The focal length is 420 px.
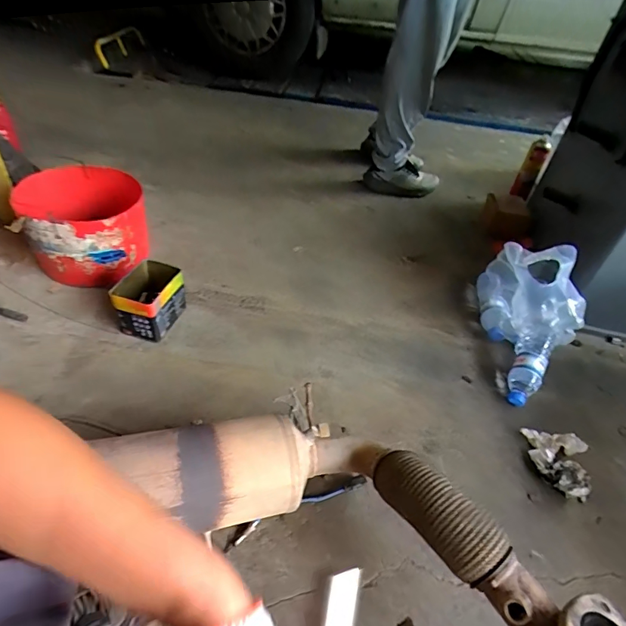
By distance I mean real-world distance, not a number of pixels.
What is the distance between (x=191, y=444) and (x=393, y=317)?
23.18 inches

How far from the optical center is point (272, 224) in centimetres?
111.5

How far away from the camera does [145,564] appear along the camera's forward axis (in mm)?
269

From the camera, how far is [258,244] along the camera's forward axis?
1032 mm

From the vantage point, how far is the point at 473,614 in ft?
1.946

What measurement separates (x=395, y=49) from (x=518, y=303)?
0.804 meters

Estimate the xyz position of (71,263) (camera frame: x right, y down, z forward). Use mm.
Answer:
(-512, -106, 889)

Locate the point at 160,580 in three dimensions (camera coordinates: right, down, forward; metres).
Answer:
(-0.098, 0.171, 0.267)

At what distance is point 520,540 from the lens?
2.203 ft

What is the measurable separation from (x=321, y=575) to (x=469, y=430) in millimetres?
383

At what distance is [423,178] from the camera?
4.769 ft

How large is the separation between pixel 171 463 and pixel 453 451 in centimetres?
50.6

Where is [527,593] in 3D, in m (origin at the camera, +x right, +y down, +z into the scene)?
(0.246, 0.322, 0.481)

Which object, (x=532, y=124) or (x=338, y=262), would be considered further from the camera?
(x=532, y=124)

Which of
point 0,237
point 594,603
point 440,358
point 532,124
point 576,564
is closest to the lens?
point 594,603

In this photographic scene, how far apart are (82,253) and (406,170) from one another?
1.014 metres

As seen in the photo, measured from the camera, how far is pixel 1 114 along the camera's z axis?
112.0 centimetres

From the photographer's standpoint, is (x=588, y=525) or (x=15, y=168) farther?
(x=15, y=168)

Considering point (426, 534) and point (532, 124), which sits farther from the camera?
point (532, 124)

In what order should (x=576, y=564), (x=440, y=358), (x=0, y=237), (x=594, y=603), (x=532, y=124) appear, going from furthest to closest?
(x=532, y=124)
(x=0, y=237)
(x=440, y=358)
(x=576, y=564)
(x=594, y=603)

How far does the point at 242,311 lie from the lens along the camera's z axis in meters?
0.955

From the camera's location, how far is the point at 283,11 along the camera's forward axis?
1.938 meters
